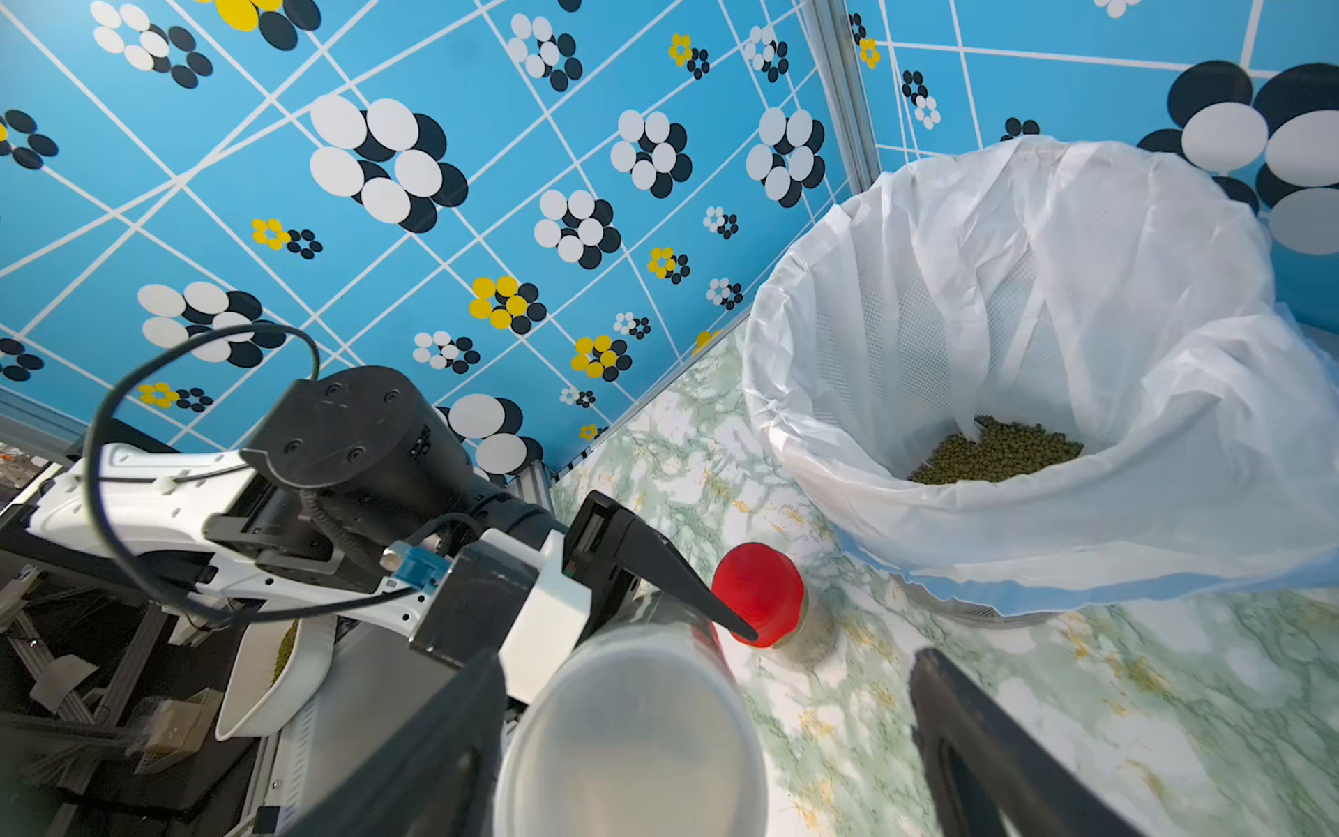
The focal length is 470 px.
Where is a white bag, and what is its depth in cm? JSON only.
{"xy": [1039, 280], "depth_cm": 31.8}
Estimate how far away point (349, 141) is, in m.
0.501
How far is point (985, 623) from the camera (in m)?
0.379
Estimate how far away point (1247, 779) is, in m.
0.285
